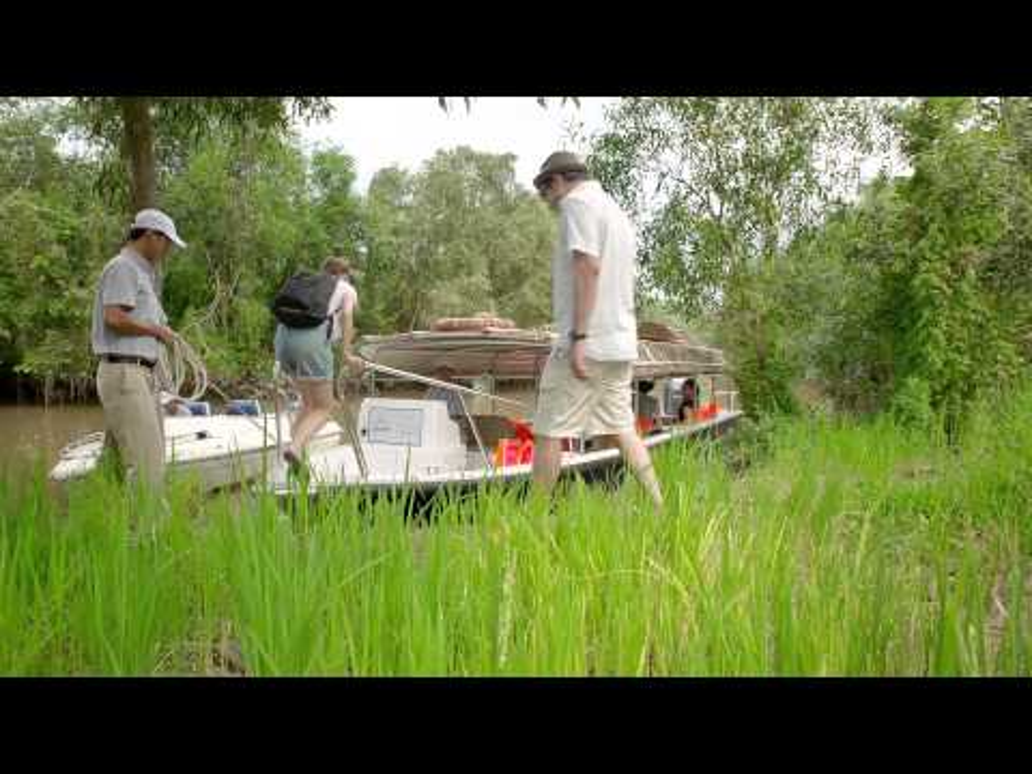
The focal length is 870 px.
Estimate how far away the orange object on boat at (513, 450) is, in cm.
708.6
